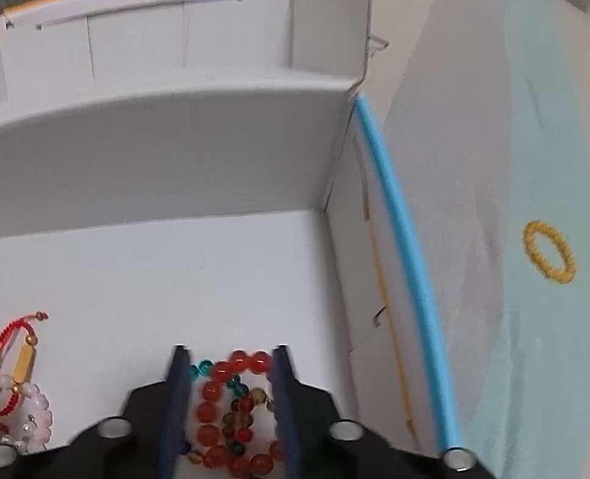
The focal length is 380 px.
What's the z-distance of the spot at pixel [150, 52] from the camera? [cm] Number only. 35.9
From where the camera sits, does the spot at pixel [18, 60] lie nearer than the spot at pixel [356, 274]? no
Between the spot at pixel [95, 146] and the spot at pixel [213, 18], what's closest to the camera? spot at pixel [95, 146]
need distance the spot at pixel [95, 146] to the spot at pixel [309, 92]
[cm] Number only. 13.1
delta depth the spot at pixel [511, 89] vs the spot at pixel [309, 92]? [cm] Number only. 25.0
